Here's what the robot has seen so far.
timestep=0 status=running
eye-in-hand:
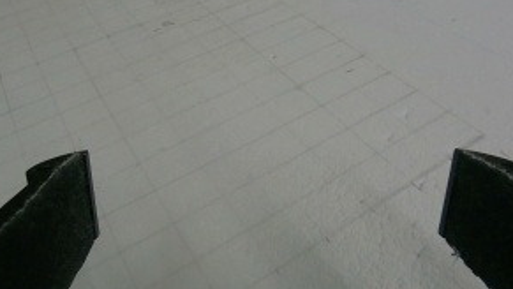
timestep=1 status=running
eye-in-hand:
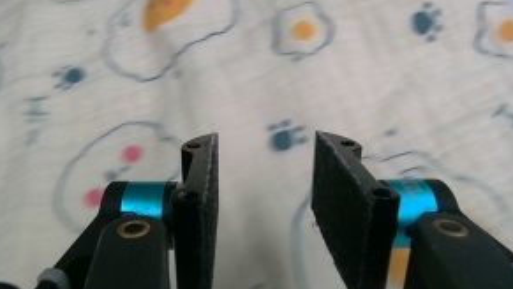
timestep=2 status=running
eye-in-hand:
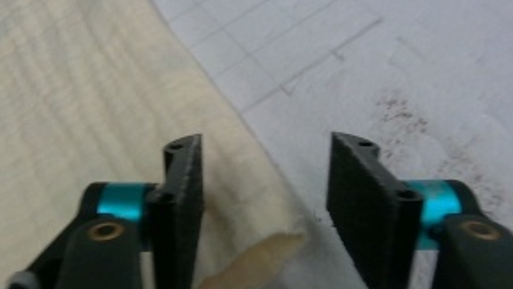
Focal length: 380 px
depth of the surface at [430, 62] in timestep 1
roughly 18.0 cm
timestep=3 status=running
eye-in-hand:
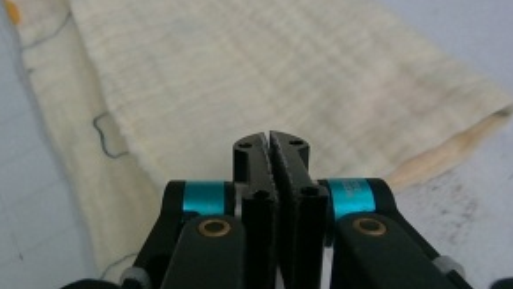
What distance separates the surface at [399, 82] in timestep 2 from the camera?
roughly 13.3 cm
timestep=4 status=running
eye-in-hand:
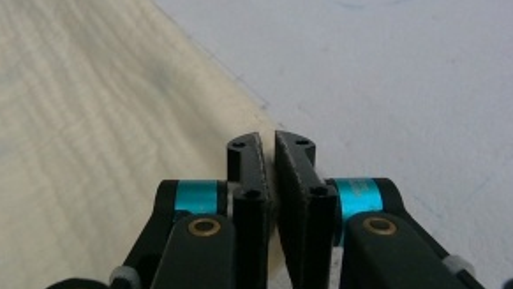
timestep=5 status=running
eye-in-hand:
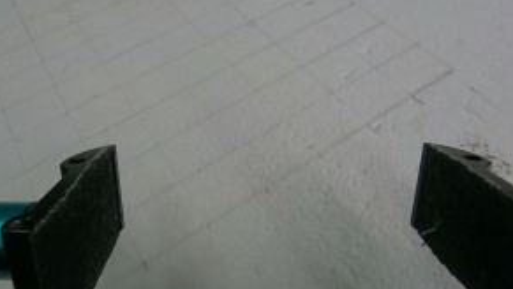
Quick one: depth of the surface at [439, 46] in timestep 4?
roughly 16.6 cm
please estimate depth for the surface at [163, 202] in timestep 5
roughly 13.2 cm
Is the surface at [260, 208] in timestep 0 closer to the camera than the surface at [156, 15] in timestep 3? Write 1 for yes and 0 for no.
1
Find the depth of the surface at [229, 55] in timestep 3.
roughly 17.3 cm
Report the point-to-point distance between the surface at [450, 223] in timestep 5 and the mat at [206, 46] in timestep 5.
roughly 13.0 cm
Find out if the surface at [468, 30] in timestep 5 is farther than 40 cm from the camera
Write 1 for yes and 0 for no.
0
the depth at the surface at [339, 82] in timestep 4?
roughly 16.3 cm
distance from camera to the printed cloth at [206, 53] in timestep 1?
roughly 19.3 cm
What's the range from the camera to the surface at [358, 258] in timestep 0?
roughly 14.6 cm
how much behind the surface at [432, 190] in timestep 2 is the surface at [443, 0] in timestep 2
roughly 7.0 cm
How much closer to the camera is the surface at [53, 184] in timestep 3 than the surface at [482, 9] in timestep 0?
12.3 cm
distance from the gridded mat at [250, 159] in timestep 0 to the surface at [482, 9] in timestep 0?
roughly 19.4 cm
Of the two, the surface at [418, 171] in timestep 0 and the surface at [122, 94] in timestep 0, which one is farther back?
the surface at [122, 94] in timestep 0
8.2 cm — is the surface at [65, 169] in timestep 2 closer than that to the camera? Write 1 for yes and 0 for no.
0
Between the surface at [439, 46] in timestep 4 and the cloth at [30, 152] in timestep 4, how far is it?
roughly 18.2 cm
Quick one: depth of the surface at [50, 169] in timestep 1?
roughly 15.8 cm
